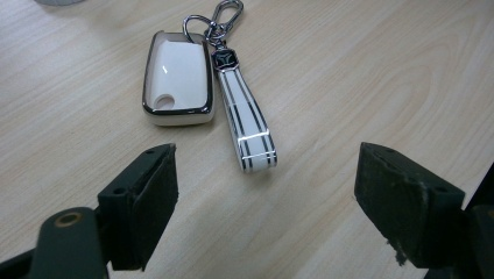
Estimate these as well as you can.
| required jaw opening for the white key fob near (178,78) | 4.1 cm |
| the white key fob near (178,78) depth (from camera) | 15.0 cm |
